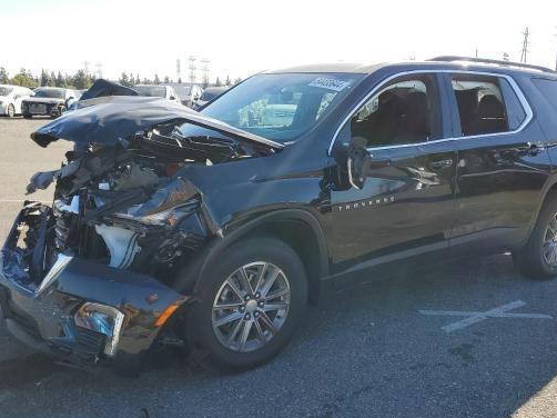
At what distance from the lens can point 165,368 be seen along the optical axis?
12.4 feet

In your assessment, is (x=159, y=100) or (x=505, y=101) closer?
(x=159, y=100)

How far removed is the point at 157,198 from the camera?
10.9 feet

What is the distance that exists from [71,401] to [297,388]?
1.28 m

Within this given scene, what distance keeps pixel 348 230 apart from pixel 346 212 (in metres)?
0.13

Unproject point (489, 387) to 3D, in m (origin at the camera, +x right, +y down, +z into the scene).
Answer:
(1.29, 1.08, 3.61)

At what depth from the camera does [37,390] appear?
3.48 metres

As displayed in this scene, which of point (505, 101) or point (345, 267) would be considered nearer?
point (345, 267)

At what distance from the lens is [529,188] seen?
5.19 m

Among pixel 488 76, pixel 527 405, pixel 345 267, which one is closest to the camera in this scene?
pixel 527 405

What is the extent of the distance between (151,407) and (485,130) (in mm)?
3362

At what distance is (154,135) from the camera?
12.1 feet

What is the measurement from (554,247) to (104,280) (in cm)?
432

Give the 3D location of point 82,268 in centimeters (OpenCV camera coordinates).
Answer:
(-106, 32, 330)

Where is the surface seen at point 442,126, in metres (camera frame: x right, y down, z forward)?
(1.24, -0.63, 4.58)

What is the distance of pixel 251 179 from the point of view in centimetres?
356

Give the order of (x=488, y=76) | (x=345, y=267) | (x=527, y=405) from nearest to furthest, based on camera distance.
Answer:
(x=527, y=405) < (x=345, y=267) < (x=488, y=76)

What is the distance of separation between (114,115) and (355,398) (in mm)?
2135

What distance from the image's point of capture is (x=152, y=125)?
3.40 meters

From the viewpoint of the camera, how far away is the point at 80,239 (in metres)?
3.63

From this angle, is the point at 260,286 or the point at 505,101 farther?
the point at 505,101

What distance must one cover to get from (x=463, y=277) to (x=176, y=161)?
10.9ft

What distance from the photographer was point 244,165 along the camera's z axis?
3.58 m
